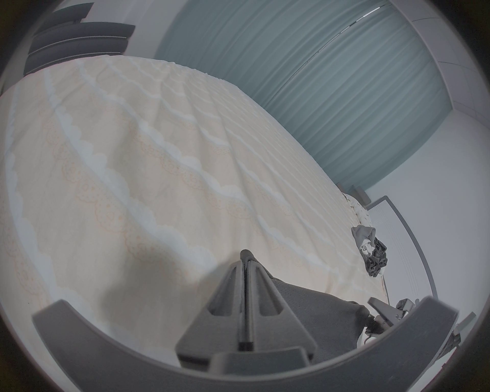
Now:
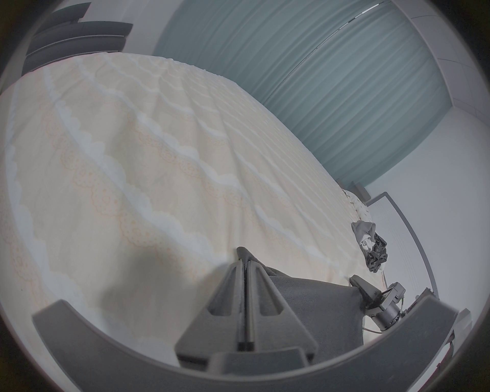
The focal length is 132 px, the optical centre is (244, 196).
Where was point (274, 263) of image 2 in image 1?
[275, 272]
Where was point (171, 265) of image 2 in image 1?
[176, 279]
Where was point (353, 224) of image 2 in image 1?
[353, 229]
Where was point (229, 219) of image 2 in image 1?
[232, 231]
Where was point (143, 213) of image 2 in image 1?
[148, 227]
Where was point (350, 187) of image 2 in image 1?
[350, 191]
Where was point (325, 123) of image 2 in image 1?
[326, 127]
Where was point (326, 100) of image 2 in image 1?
[327, 104]
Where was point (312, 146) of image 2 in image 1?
[312, 149]
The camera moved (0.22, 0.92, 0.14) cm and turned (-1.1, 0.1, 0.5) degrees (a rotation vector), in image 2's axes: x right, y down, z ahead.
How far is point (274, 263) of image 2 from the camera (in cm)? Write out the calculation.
In image 1: (275, 272)
Lens distortion: too large to triangulate
Depth ≈ 12.4 cm
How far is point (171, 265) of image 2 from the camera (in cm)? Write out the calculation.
In image 1: (176, 279)
Lens distortion: too large to triangulate
Depth ≈ 7.1 cm
